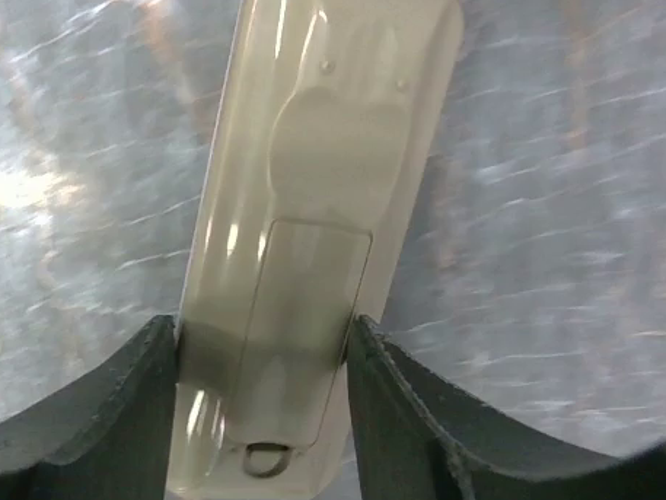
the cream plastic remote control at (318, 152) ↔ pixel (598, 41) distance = 8.7cm
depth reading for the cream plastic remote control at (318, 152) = 12.9cm
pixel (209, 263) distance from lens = 13.5cm
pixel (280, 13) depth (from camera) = 12.2cm
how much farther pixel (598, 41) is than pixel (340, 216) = 3.2cm
